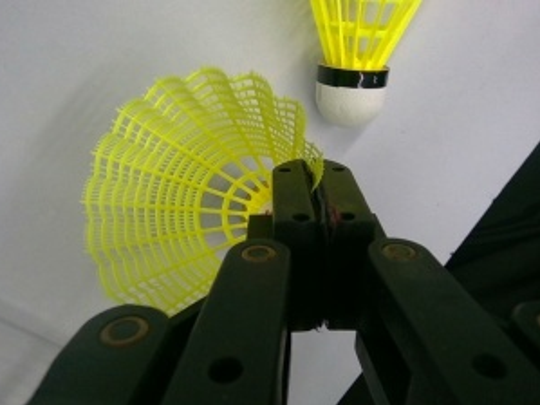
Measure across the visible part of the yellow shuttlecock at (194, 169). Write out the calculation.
True span: about 8.7 cm
Edges: (97, 267), (271, 93)
Span in pixels = sqrt((271 - 97)^2 + (267 - 93)^2) = 246 px
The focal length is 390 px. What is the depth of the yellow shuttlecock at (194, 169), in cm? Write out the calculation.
Depth = focal length * true span / span in pixels = 390 * 8.7 / 246 = 13.8 cm
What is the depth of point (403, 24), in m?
0.13
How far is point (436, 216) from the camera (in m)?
0.20
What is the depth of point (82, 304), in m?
0.15
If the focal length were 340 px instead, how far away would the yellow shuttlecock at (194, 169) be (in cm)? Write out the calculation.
Depth = focal length * true span / span in pixels = 340 * 8.7 / 246 = 12.0 cm
